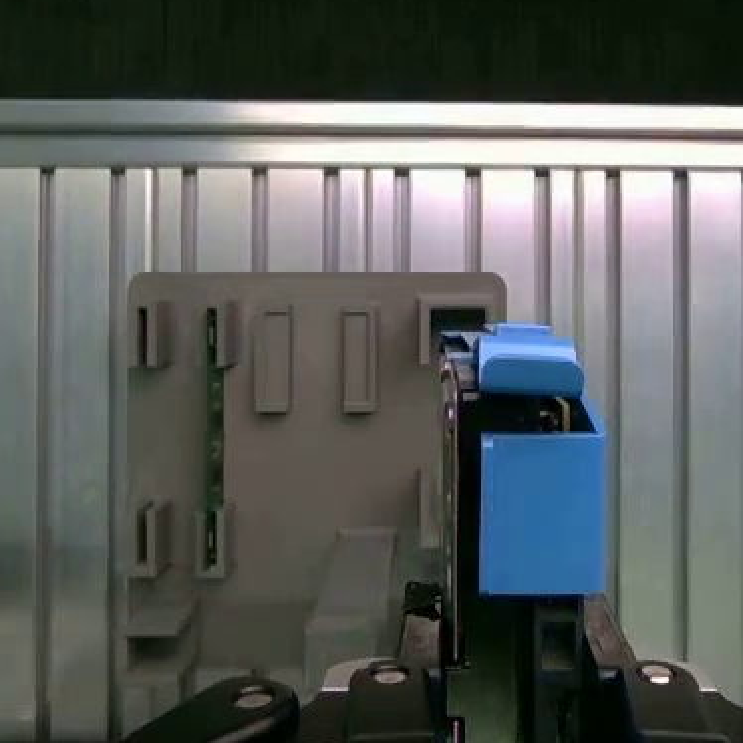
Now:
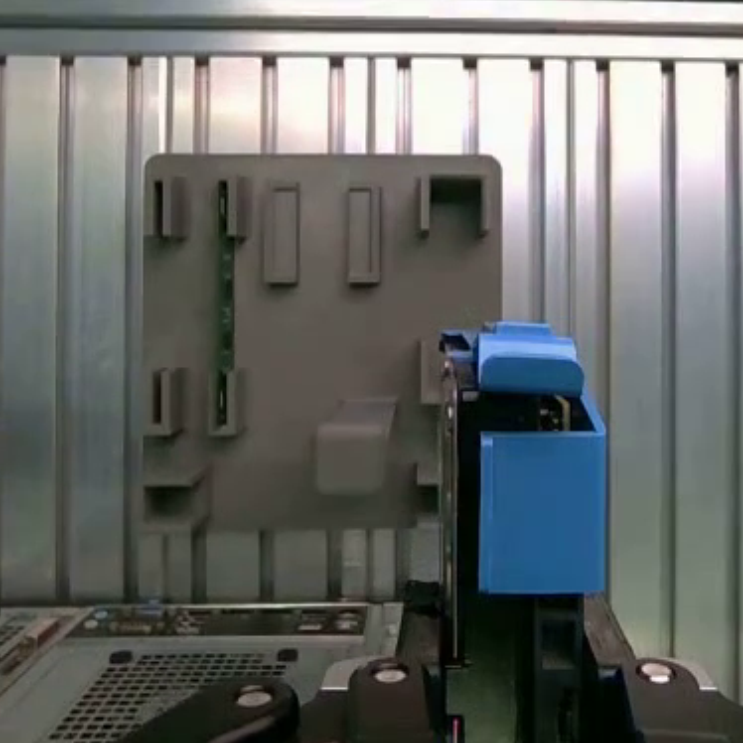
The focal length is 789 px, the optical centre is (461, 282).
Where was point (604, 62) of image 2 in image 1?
[614, 172]
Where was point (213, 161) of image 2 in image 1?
[201, 281]
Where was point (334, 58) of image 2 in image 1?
[329, 169]
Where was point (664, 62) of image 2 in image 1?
[677, 171]
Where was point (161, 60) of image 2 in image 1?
[146, 172]
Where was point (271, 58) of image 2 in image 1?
[262, 169]
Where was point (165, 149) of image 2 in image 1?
[151, 268]
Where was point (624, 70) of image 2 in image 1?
[635, 180]
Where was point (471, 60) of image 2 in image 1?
[474, 170]
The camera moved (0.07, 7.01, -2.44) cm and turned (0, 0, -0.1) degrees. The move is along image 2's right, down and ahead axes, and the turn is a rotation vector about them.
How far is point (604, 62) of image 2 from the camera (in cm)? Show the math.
Match in image 1: (614, 172)
Lens distortion: small
With the camera's turn undone = (614, 172) rotated by (0, 0, 0.1) degrees = (614, 172)
Parallax in y = 172 - 62 = 110 px
Pixels from centre = 172 - 282 = -110 px
Depth = (focal length × move down - pixels from centre × move ahead) / parallax = (789 × 7.01 - (-110) × (-2.44)) / 110 = (5530.89 - 268.4) / 110 = 5262.49 / 110 = 47.8 cm
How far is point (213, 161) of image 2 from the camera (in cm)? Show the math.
Match in image 1: (201, 281)
Lens distortion: small
With the camera's turn undone = (201, 281) rotated by (0, 0, 0.1) degrees = (201, 281)
Parallax in y = 281 - 161 = 120 px
Pixels from centre = 281 - 282 = -1 px
Depth = (focal length × move down - pixels from centre × move ahead) / parallax = (789 × 7.01 - (-1) × (-2.44)) / 120 = (5530.89 - 2.44) / 120 = 5528.45 / 120 = 46.1 cm
